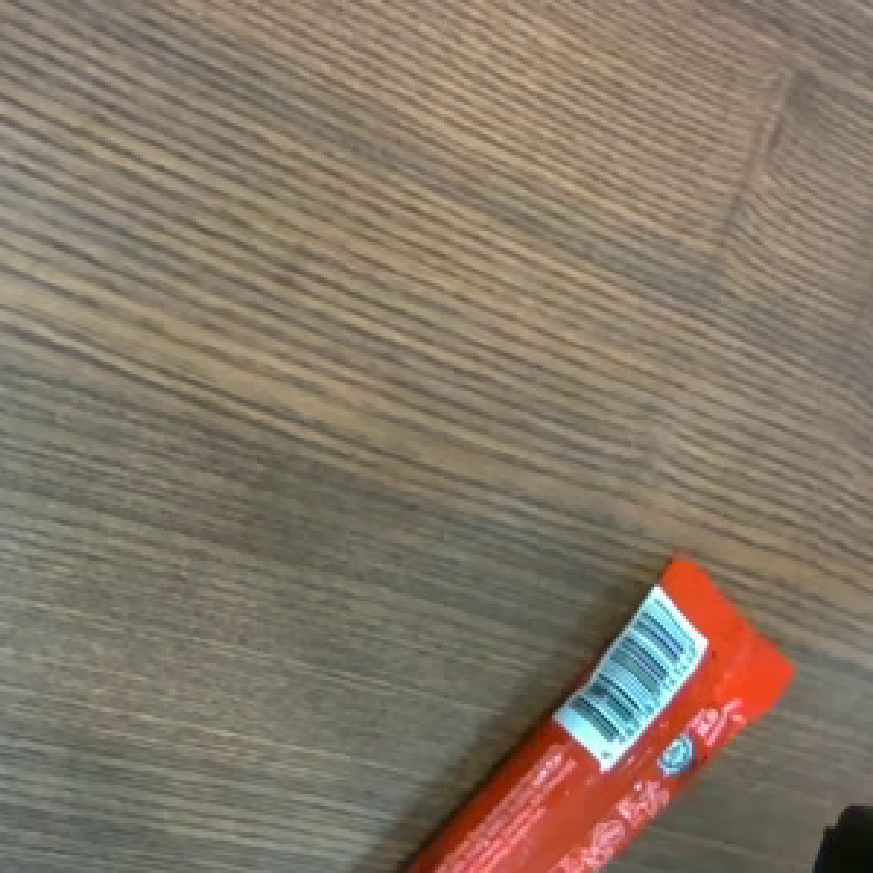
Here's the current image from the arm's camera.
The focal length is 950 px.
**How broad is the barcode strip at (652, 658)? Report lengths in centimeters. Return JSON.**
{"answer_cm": 1.4}

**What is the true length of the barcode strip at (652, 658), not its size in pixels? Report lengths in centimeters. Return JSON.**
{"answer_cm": 3.1}

